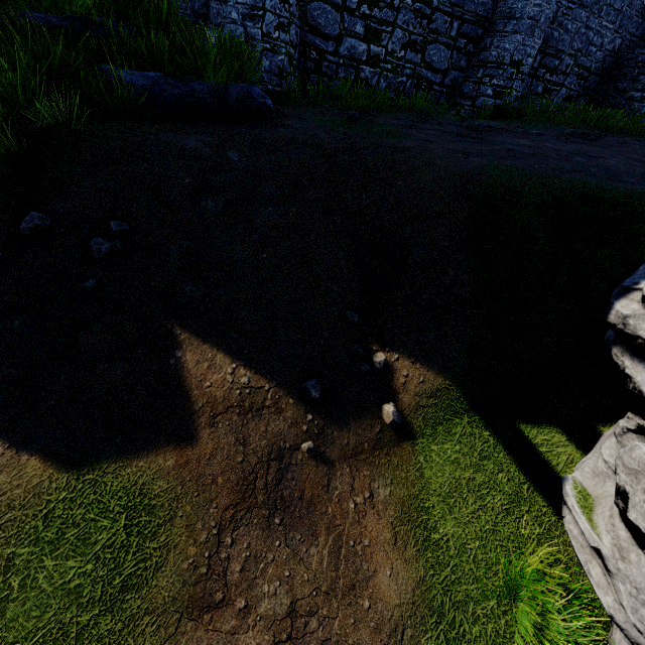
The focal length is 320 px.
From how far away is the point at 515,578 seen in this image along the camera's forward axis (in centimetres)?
418

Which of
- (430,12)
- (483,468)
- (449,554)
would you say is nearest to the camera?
(449,554)

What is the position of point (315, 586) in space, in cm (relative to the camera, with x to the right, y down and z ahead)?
(-8, 305, 373)

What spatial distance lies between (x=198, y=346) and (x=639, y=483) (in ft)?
16.8

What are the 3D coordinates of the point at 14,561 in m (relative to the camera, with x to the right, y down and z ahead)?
(-2.88, 2.24, 3.02)

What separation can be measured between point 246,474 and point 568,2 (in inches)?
830

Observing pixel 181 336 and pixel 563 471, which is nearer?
pixel 181 336

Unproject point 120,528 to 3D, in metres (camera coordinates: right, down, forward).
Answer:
(-2.10, 2.14, 3.35)

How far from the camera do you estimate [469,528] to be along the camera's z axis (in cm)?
457

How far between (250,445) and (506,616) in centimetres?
397

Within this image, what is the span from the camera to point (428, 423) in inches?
201

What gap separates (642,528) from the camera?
293 centimetres

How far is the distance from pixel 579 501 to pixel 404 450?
2194 millimetres

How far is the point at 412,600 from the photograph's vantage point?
157 inches

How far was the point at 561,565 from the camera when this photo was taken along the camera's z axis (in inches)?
170

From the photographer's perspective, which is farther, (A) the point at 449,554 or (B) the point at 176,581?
(A) the point at 449,554

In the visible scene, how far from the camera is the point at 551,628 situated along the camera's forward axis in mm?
3846

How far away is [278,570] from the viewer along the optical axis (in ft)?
12.1

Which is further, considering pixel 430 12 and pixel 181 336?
pixel 430 12

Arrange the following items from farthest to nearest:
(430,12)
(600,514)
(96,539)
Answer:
(430,12) → (600,514) → (96,539)

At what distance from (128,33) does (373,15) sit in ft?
30.6

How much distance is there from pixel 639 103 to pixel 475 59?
8725 mm

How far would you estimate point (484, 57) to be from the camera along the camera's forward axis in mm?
13125
